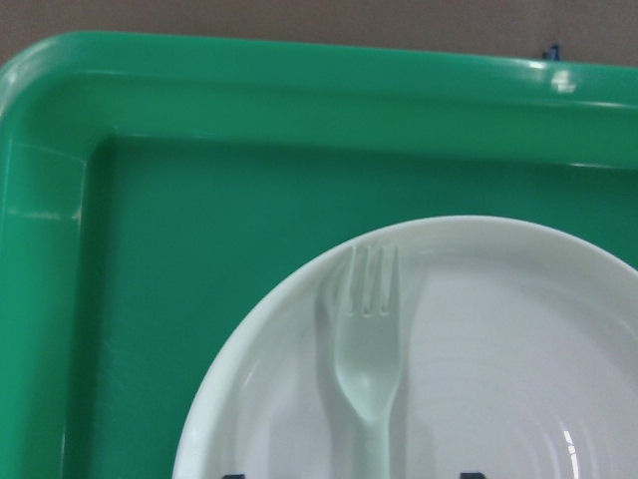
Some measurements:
Q: how far away is the spot at pixel (563, 365) from the camera in this shot
Answer in centimetres. Tell me briefly.
A: In camera coordinates, the spot at pixel (563, 365) has a depth of 16.8 cm.
Q: how far away is the spot at pixel (381, 258) from the camera in this shot
Answer in centimetres. Tell me briefly.
A: In camera coordinates, the spot at pixel (381, 258) has a depth of 16.2 cm.
Q: how far away is the spot at pixel (411, 460) from the camera in this shot
Answer in centimetres. Tell me briefly.
A: In camera coordinates, the spot at pixel (411, 460) has a depth of 16.4 cm.
Q: how far away is the spot at pixel (509, 441) from the camera in this shot
Answer in centimetres. Tell me briefly.
A: In camera coordinates, the spot at pixel (509, 441) has a depth of 16.6 cm.
Q: how far away is the spot at pixel (611, 315) from the camera in this shot
Answer in centimetres. Tell me briefly.
A: In camera coordinates, the spot at pixel (611, 315) has a depth of 16.7 cm.
